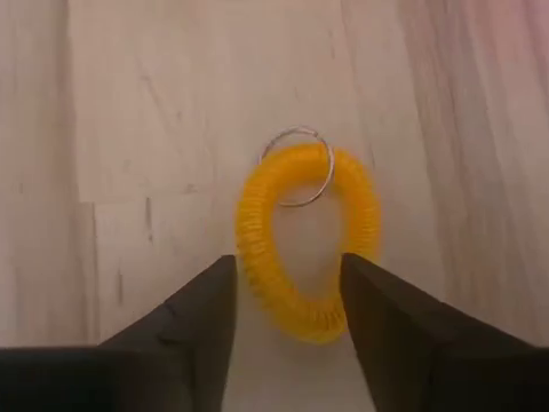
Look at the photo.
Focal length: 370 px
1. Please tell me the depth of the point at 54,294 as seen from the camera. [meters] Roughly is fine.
0.09 meters or so.
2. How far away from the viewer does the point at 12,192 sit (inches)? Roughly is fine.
3 inches, roughly.
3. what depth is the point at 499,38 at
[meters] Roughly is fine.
It's roughly 0.11 meters from the lens.
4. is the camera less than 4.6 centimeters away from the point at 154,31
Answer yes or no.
no
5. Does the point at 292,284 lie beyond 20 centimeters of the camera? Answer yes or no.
no
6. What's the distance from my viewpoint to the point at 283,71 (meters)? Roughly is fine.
I'd estimate 0.10 meters.
